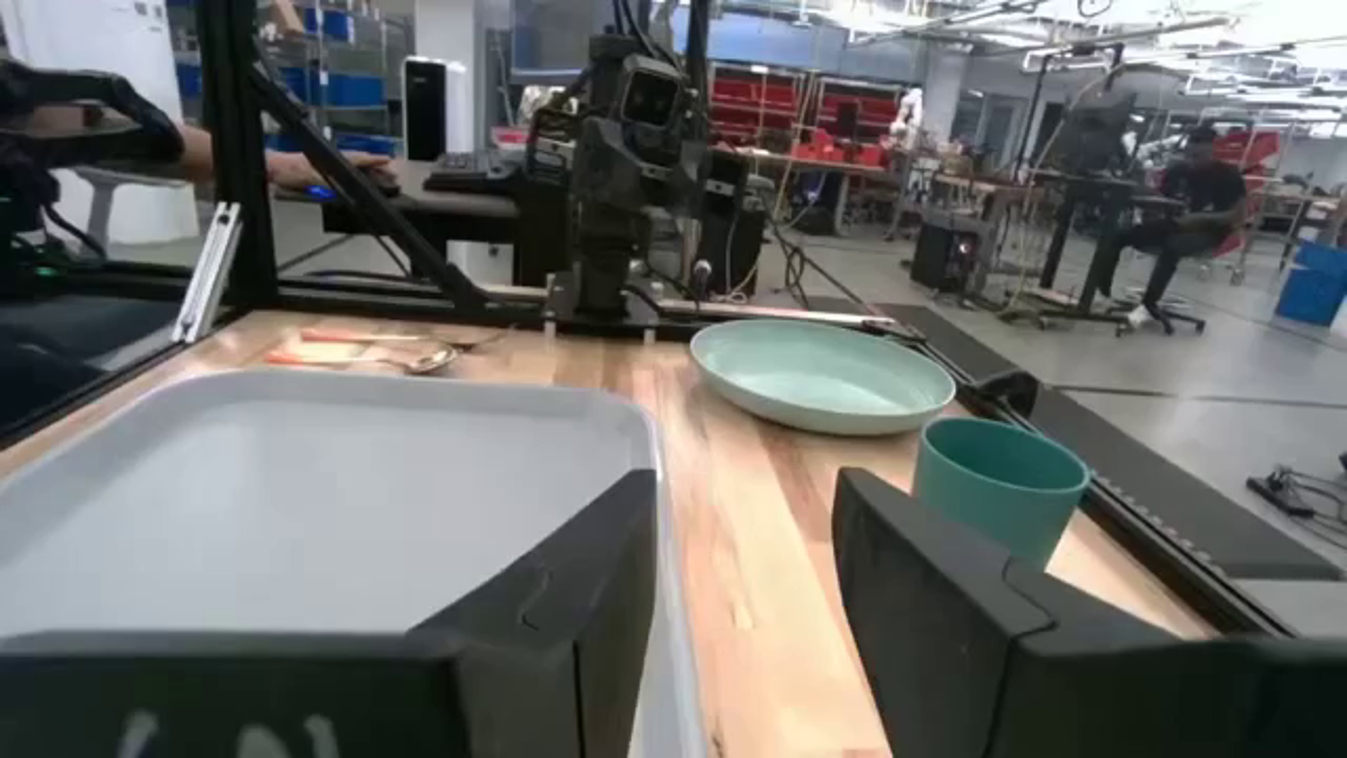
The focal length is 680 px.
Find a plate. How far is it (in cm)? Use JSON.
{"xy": [821, 377], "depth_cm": 71.4}
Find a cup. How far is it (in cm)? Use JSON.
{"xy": [1002, 462], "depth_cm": 37.1}
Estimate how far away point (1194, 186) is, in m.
4.458
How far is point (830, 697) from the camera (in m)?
0.314
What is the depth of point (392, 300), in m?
0.742
